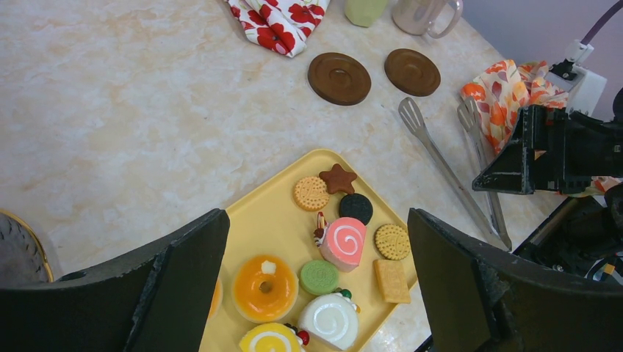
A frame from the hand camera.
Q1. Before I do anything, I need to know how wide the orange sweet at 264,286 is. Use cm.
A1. 6.7 centimeters, roughly.

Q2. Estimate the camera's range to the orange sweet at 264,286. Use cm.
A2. I'd estimate 33.7 centimeters.

